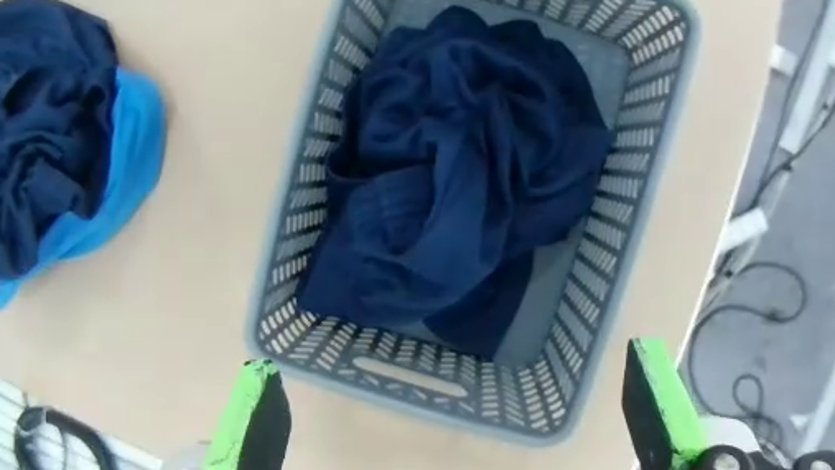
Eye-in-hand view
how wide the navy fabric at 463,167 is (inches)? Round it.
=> 7
